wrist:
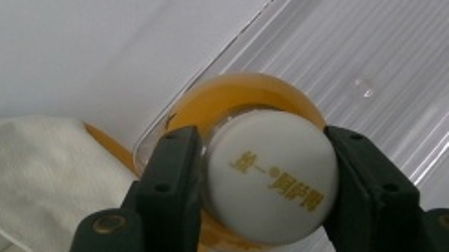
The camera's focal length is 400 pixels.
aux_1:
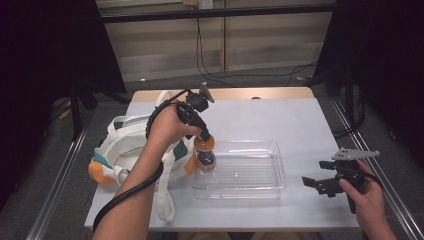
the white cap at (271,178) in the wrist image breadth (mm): 30
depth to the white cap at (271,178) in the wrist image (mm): 89
